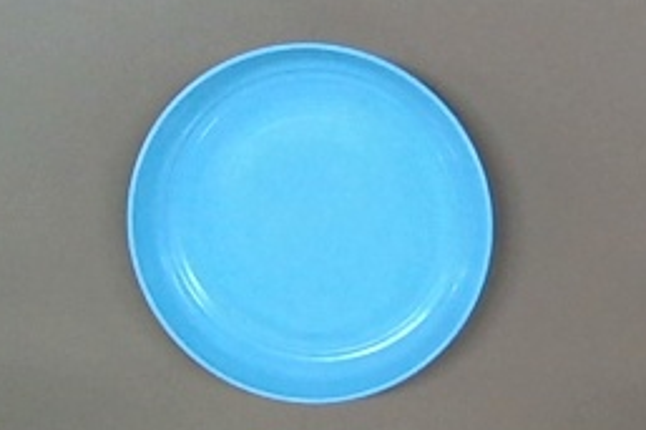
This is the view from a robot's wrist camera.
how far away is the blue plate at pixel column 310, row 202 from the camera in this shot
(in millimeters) 550 millimeters.
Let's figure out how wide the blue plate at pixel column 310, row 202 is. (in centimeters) 20.1 centimeters.
